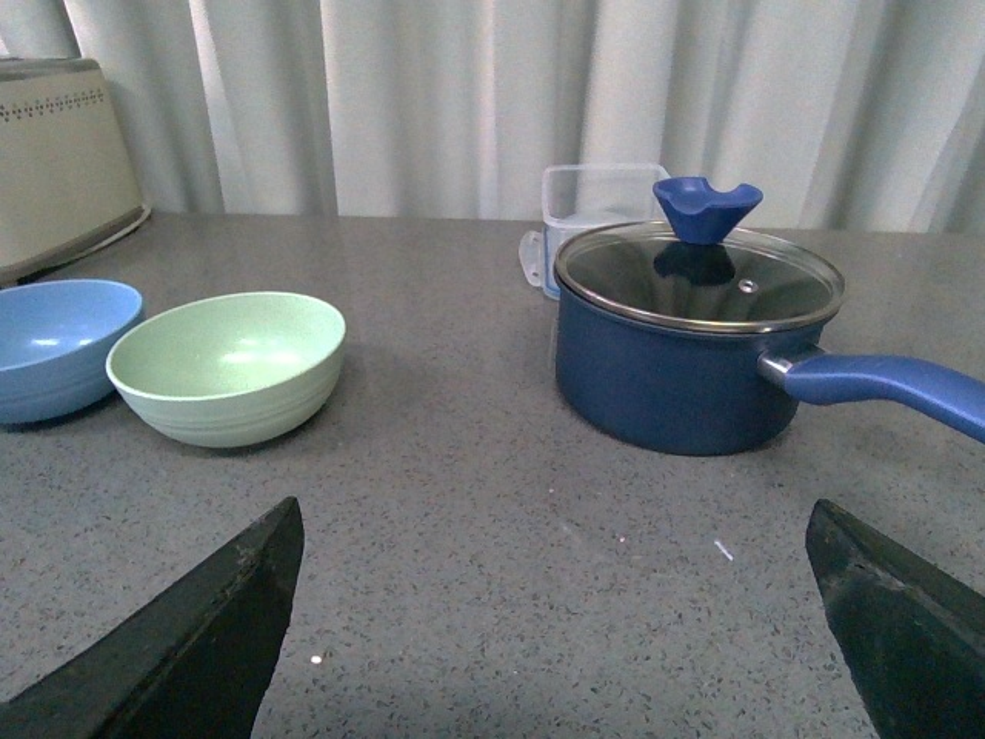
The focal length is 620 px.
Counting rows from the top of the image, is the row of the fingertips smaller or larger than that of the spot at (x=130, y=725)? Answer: The row number is smaller for the fingertips.
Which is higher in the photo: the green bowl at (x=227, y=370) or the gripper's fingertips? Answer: The green bowl at (x=227, y=370) is higher in the photo.
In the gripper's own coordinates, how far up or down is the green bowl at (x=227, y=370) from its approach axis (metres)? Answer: Shift 0.138 m down.
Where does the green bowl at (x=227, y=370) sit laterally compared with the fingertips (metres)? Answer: Should be 0.194 m to the left.
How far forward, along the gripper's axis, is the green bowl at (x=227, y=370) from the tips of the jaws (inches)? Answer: Around 11.5 in forward.
